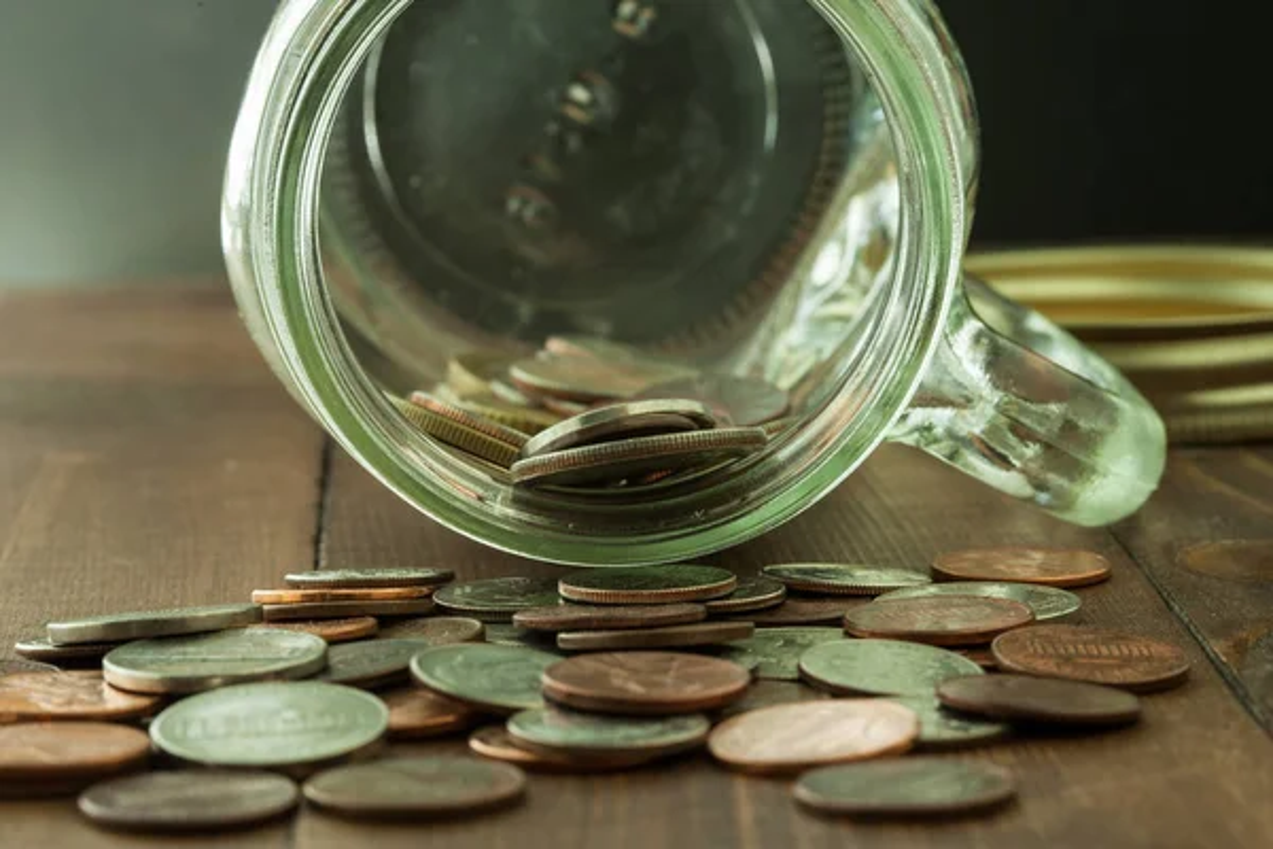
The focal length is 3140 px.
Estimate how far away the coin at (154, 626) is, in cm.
30.5
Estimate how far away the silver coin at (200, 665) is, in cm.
29.7
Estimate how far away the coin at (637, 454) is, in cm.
31.6
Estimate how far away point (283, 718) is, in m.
0.280
